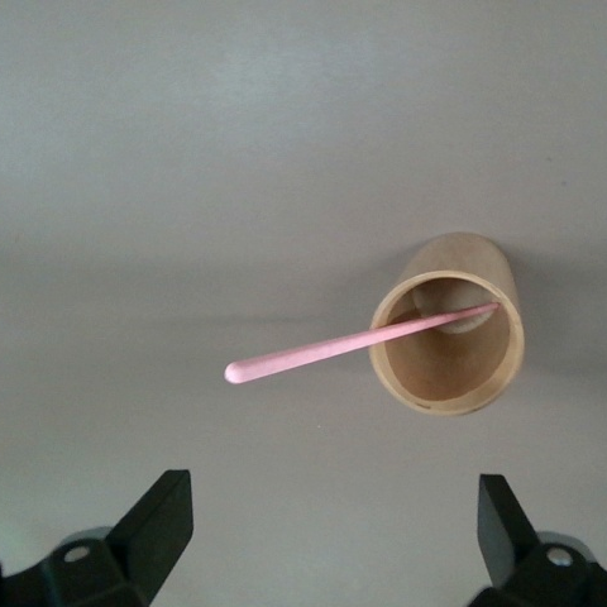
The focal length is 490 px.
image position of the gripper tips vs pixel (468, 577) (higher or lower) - higher
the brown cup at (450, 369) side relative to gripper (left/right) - right
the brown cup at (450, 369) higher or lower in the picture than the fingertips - higher
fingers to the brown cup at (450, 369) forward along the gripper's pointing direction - 148 millimetres
